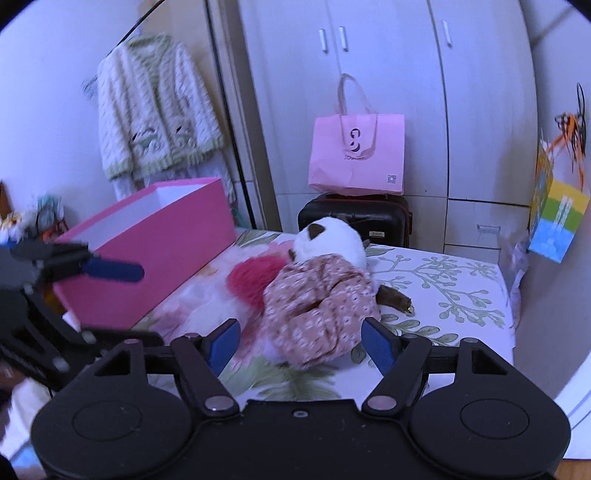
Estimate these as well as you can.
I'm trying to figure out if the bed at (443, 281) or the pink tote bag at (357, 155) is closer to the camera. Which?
The bed
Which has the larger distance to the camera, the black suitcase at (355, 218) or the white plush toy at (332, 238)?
The black suitcase
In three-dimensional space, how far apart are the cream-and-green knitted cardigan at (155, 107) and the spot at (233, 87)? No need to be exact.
0.37 m
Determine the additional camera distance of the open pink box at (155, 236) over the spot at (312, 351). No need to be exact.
0.13 m
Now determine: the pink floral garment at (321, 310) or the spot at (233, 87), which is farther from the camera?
The spot at (233, 87)
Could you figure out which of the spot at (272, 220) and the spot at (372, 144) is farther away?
The spot at (272, 220)
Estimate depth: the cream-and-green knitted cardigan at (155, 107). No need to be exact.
0.89 m
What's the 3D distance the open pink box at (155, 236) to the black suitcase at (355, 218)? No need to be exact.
0.63 m
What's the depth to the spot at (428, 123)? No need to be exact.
0.76 m
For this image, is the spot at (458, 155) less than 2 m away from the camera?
Yes
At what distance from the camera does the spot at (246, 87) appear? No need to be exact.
1.10 m
